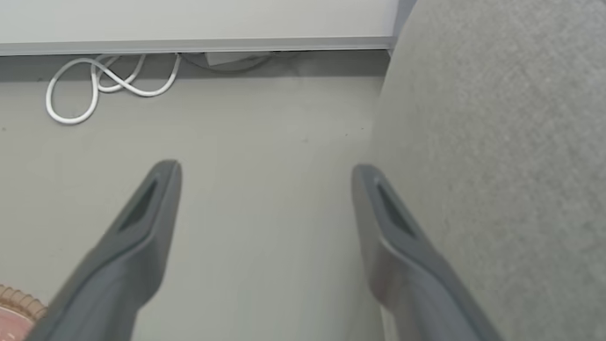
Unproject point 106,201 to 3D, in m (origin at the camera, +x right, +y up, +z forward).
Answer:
(-0.239, -0.038, 0.508)

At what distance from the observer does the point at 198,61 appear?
702 mm

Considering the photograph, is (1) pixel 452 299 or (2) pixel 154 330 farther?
(2) pixel 154 330

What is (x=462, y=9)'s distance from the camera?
0.209 meters

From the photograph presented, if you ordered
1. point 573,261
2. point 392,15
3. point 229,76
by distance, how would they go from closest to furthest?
1. point 573,261
2. point 392,15
3. point 229,76

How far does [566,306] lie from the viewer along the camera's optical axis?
12.0 centimetres

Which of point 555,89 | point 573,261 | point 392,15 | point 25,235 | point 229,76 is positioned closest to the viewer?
point 573,261

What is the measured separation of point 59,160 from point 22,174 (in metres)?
0.048

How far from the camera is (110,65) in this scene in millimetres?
685

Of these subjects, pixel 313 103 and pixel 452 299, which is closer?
pixel 452 299

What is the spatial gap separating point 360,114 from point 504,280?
50.0 centimetres

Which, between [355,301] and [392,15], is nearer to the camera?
[355,301]

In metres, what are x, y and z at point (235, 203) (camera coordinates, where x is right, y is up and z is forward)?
(-0.082, -0.040, 0.516)

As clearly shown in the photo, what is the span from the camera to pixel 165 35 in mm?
602

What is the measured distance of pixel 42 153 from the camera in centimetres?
55.6

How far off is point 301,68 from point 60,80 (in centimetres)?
39.3

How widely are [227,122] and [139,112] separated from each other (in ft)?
0.443

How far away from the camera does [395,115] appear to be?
10.78 inches

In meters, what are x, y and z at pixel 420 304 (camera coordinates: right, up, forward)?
(0.019, -0.022, 0.072)

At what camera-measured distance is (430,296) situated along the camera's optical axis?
0.072 metres

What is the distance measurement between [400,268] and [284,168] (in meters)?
0.482

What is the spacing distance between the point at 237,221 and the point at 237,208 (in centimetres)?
1.8

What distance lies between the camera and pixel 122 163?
549 millimetres
